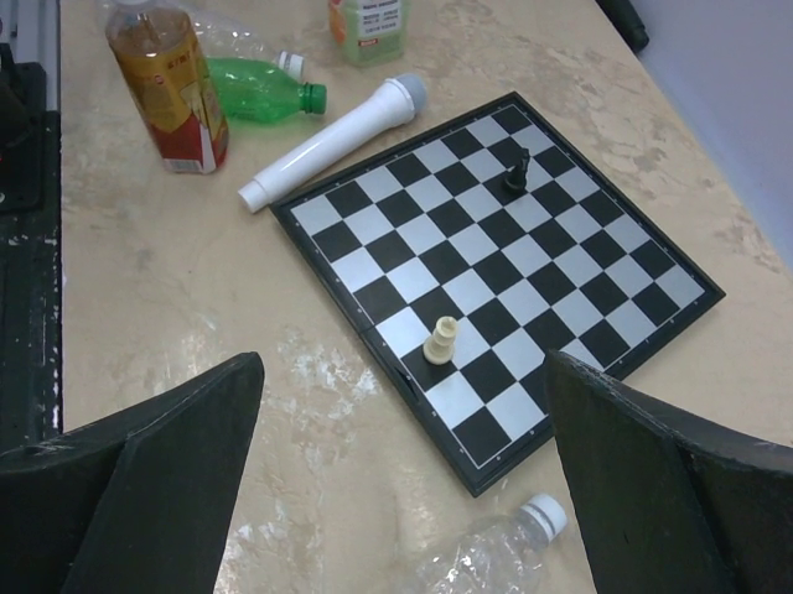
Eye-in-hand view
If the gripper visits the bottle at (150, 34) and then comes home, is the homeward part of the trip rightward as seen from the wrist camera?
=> Yes
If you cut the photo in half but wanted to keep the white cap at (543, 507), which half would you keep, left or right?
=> Right
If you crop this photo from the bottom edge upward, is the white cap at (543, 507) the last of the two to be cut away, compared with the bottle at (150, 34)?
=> No
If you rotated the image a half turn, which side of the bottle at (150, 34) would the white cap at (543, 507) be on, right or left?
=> Left
